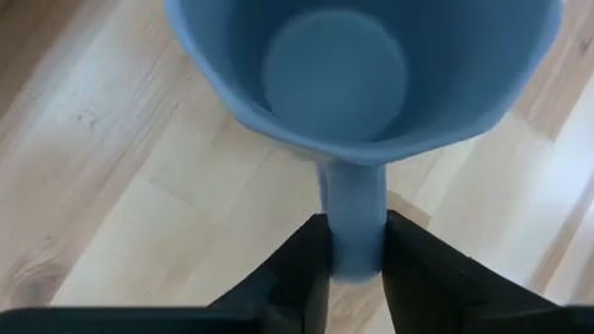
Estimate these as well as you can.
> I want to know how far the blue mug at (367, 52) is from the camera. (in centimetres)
About 14.1 cm
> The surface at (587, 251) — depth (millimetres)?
About 231 mm
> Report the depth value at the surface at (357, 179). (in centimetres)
About 9.6 cm
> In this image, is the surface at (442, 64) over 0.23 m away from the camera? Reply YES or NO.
NO
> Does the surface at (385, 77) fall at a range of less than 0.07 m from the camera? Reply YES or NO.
NO
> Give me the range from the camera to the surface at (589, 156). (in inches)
About 8.9 in
